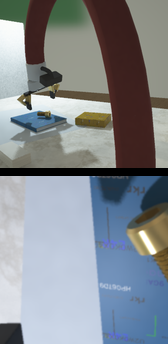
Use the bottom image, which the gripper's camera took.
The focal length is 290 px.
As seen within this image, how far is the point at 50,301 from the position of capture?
214 millimetres

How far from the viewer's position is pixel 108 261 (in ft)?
0.53

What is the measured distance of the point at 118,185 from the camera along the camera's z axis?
0.450 feet

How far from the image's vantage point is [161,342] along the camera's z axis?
17.9cm
